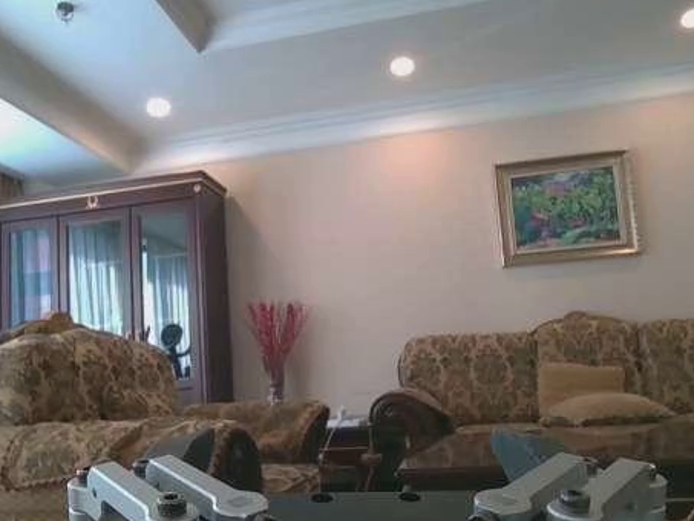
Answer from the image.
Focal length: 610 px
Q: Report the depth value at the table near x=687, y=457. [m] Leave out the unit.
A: 1.476
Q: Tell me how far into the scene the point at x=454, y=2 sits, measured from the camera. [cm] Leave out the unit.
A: 299.1
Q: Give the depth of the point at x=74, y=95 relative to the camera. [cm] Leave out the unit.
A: 355.8
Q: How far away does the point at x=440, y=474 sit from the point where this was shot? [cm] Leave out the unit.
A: 154.7
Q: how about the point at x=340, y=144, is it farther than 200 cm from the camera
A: yes
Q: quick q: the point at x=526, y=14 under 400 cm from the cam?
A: yes
